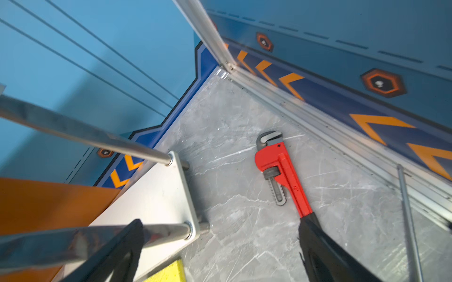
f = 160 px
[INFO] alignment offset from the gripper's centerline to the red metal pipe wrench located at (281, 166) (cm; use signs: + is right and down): (11.3, 9.2)
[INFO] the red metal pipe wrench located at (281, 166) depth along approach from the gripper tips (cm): 18.6
